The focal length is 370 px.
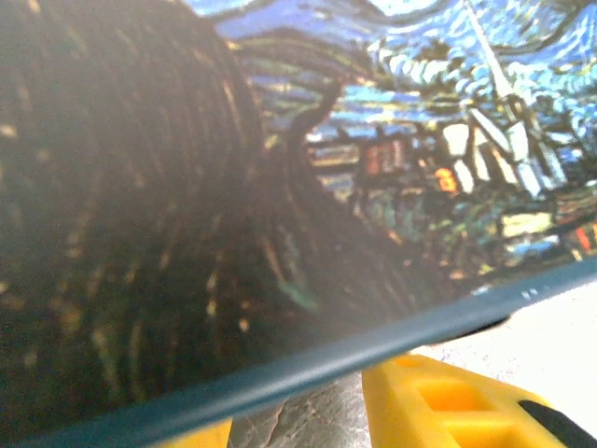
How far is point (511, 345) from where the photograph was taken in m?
0.129

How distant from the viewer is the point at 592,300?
151 millimetres

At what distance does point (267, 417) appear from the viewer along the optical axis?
3.72 inches

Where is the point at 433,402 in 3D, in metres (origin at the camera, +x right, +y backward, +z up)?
(0.028, -0.072, -0.035)

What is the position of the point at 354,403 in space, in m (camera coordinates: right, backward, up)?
(0.017, -0.104, -0.051)

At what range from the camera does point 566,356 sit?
13.7cm

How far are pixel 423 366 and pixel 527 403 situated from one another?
19mm

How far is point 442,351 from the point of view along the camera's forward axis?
11.9 cm

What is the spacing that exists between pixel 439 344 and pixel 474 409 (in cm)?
5.4

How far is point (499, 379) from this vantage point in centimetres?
12.3

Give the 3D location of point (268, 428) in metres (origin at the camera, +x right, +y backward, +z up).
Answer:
(-0.007, -0.094, -0.053)

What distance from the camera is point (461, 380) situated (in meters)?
0.071

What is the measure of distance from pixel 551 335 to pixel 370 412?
0.093 metres

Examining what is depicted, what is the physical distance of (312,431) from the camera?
9.7 centimetres

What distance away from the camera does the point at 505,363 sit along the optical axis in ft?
0.413
